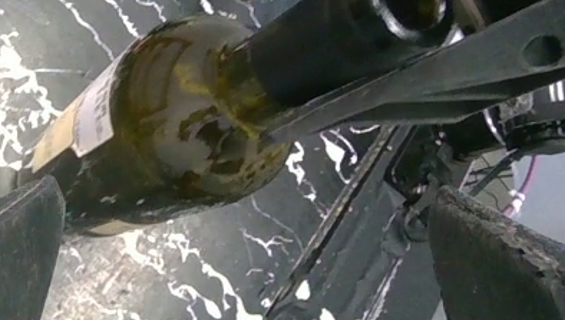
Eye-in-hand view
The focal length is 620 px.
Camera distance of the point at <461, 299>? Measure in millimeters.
Approximately 128 millimeters.
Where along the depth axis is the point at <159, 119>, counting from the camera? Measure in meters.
0.21 meters.
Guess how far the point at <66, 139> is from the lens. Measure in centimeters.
Around 26 centimeters.
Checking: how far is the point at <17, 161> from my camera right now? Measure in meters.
Close to 0.37 meters.
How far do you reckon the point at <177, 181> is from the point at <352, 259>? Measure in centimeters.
Close to 31 centimeters.
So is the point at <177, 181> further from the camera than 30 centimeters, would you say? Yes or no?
no
